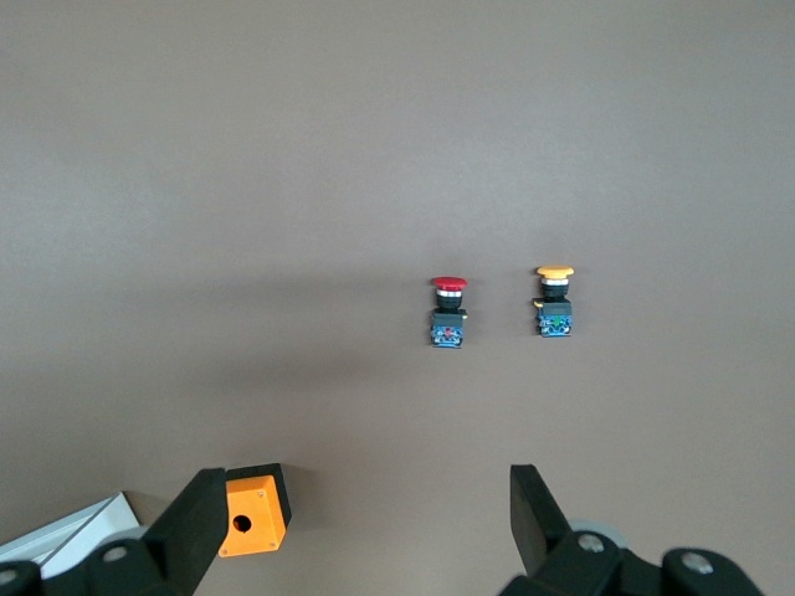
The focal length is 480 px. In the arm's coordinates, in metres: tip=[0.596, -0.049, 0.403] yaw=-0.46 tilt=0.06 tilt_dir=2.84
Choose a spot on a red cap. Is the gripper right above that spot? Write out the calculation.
Red cap: at (451, 284)
Where the gripper would land: (409, 307)
Gap right in the image ≈ 0.048 m
Gap up in the image ≈ 0.028 m
Image right, in the arm's axes = (cos(yaw), sin(yaw)) = (cos(-0.46), sin(-0.46)) = (0.896, -0.444)
Image up, in the arm's axes = (-sin(yaw), cos(yaw)) = (0.444, 0.896)
Move = gap right × image right + gap up × image up = 0.048 × (0.896, -0.444) + 0.028 × (0.444, 0.896) = (0.055, 0.004) m
New position = tip + move = (0.596, -0.049) + (0.055, 0.004) = (0.651, -0.045) m
Length of the move = √(0.055² + 0.004²) = 0.055 m
Lined up (within 0.02 m)? 0.055 ≥ 0.02, so no
